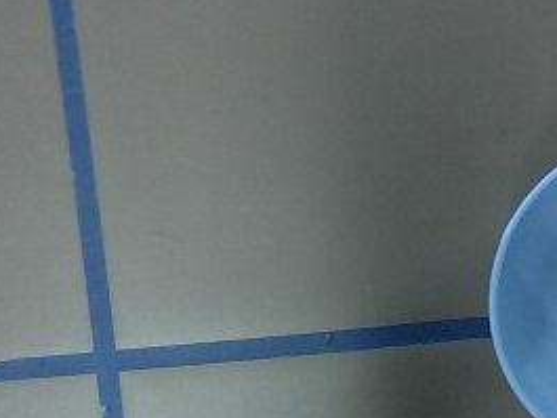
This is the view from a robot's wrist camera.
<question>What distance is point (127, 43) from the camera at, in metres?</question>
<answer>0.453</answer>
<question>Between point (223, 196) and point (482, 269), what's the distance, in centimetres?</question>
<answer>12.2</answer>
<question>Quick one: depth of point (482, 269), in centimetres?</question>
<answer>43.8</answer>
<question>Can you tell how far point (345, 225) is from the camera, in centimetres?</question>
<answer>44.3</answer>
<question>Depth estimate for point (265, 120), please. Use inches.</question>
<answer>17.6</answer>
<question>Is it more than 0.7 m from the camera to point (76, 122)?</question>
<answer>no</answer>
